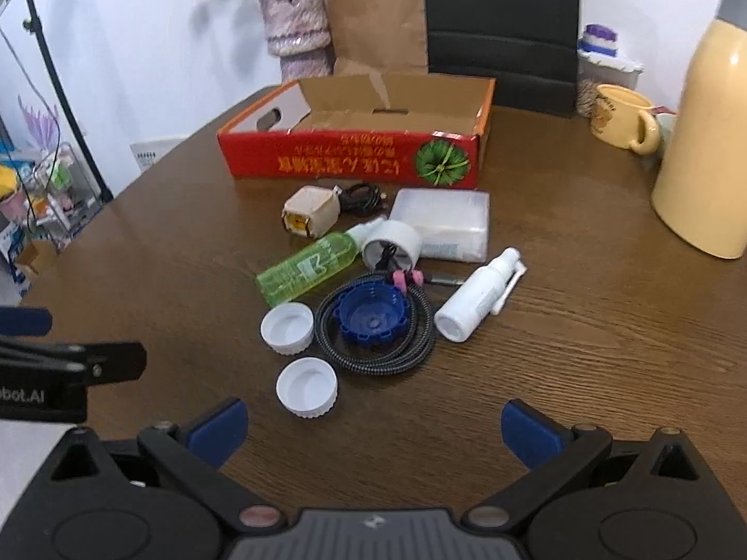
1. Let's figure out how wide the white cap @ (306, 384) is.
approx. 4.2 cm
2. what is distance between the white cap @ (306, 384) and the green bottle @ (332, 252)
approx. 11.8 cm
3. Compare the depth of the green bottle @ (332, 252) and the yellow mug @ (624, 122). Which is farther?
the yellow mug
